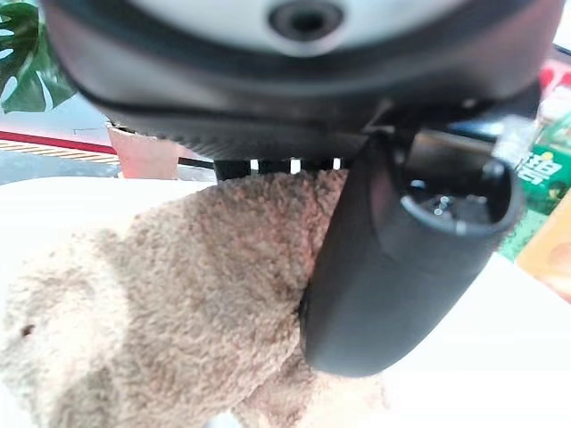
Guess how far the surface at column 467, row 372 is from the lens. Use millimeters.
In this image, the depth of the surface at column 467, row 372 is roughly 169 mm.

With the surface at column 260, row 64 as zero, what's the depth of the surface at column 80, row 393? Use millimeters.
The depth of the surface at column 80, row 393 exceeds that of the surface at column 260, row 64 by 32 mm.

the depth at the surface at column 200, row 355? Use millimeters.
From the viewpoint of this photo, the surface at column 200, row 355 is 88 mm away.

Roughly how far is the surface at column 199, row 347 from the surface at column 467, row 372 in the actual scene? Use millimeters.
The 3D distance between the surface at column 199, row 347 and the surface at column 467, row 372 comes to 167 mm.

When you look at this picture and think about how far things are from the camera, which would you say is nearer, the surface at column 202, row 136 or the surface at column 144, row 295?
When the surface at column 202, row 136 and the surface at column 144, row 295 are compared by distance to the camera, the closer is the surface at column 202, row 136.

How far away from the viewer does the surface at column 199, row 347 sit? Use millimeters.
The surface at column 199, row 347 has a depth from the camera of 88 mm.

dist the surface at column 80, row 393 to the surface at column 144, row 295? Use millimeters.
A string stretched from the surface at column 80, row 393 to the surface at column 144, row 295 would measure 32 mm.

What's the as-the-crow-flies distance from the surface at column 260, row 64 to the surface at column 200, row 355? Use millimeters.
The estimated distance from the surface at column 200, row 355 to the surface at column 260, row 64 is 85 mm.

